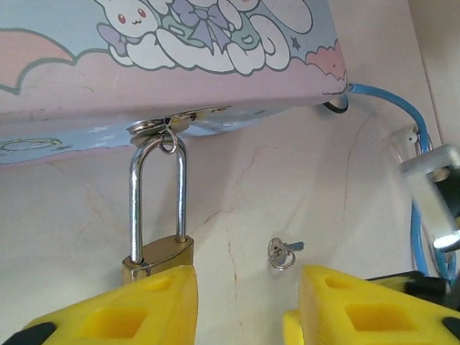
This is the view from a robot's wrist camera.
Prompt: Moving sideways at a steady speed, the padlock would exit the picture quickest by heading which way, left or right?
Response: left

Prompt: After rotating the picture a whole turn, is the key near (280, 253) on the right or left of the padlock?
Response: right

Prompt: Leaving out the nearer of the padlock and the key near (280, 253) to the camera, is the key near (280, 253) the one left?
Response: yes

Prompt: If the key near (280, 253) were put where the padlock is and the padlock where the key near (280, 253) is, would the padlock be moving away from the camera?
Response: yes

